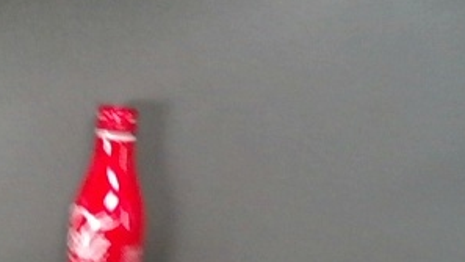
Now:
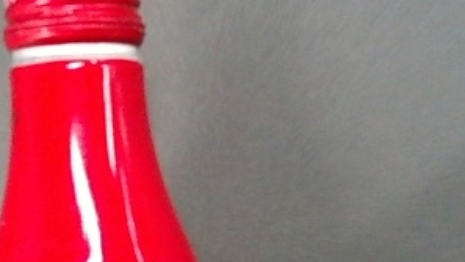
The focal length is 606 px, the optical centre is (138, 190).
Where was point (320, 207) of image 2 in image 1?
[189, 203]
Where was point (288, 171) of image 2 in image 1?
[181, 186]
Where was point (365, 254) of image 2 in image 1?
[201, 227]
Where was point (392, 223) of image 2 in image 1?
[214, 218]
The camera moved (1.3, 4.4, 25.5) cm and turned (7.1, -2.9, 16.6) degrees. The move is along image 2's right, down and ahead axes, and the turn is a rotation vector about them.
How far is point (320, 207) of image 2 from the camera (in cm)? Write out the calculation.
Match in image 1: (189, 203)
Lens distortion: small
Without the rotation = (189, 203) rotated by (-7.1, 2.9, -16.6) degrees = (233, 258)
Disparity in x = 233 - 320 = -87 px
Pixels from centre = 233 - 138 = 95 px
Depth = (focal length × move right - pixels from centre × move ahead) / disparity = (606 × 1.3 - 95 × 25.5) / (-87) = (787.8 - 2422.5) / (-87) = -1634.7 / (-87) = 18.8 cm
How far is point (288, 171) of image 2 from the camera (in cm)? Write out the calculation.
Match in image 1: (181, 186)
Lens distortion: small
Without the rotation = (181, 186) rotated by (-7.1, 2.9, -16.6) degrees = (220, 244)
Disparity in y = 244 - 171 = 73 px
Pixels from centre = 244 - 190 = 54 px
Depth = (focal length × move down - pixels from centre × move ahead) / disparity = (606 × 4.4 - 54 × 25.5) / 73 = (2666.4 - 1377) / 73 = 1289.4 / 73 = 17.7 cm
